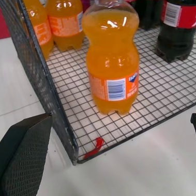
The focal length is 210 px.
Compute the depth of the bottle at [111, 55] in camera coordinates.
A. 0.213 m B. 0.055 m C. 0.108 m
A
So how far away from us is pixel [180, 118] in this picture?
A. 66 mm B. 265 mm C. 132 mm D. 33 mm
B
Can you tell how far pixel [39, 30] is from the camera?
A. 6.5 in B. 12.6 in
B
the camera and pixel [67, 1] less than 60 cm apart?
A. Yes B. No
A
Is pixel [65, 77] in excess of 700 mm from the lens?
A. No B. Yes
A
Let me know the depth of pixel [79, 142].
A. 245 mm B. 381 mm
A
